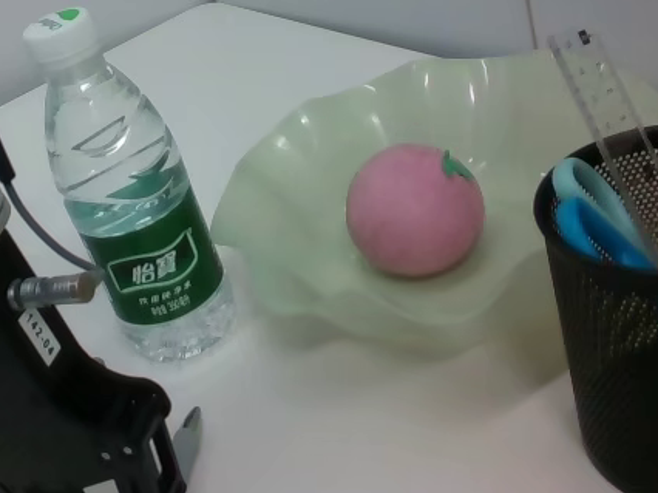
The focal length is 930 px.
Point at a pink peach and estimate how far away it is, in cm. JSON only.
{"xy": [414, 210], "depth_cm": 42.8}
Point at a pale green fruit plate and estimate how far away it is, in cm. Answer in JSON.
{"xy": [311, 240], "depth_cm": 48.5}
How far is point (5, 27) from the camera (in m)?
0.853
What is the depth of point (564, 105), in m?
0.476
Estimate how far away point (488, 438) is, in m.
0.361
